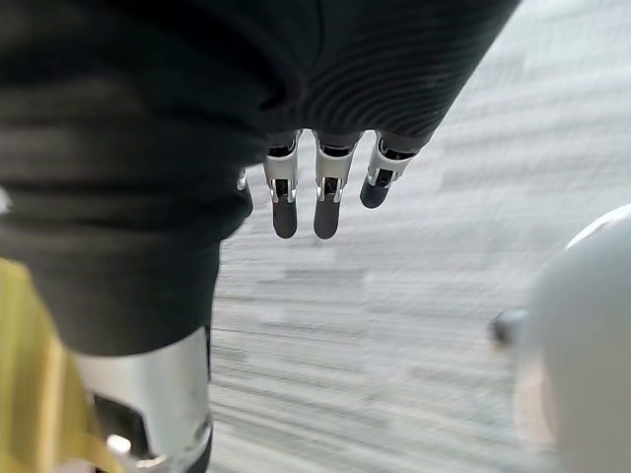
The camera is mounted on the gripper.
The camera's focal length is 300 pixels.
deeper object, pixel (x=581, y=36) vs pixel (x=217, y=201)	pixel (x=581, y=36)
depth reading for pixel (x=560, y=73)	19.4 inches
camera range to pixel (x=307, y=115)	2.7 inches
